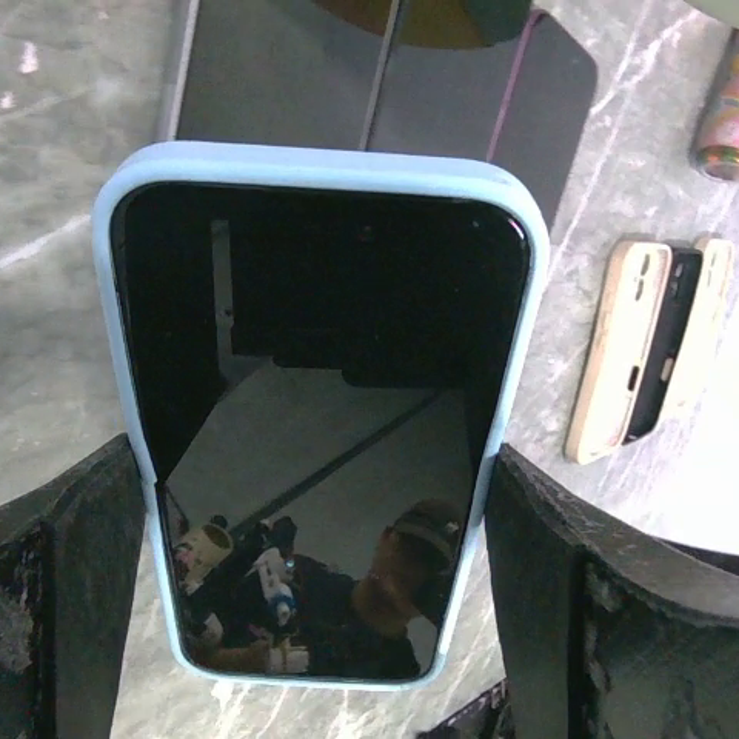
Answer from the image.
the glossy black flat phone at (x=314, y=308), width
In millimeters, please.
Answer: 74 mm
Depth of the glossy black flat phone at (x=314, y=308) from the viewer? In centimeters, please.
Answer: 11.6 cm
